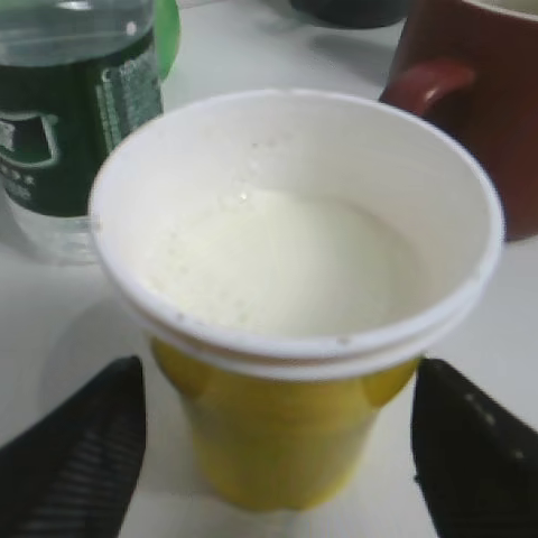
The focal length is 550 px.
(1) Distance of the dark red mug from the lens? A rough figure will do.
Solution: 17 centimetres
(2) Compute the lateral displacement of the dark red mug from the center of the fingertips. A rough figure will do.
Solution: 7 centimetres to the right
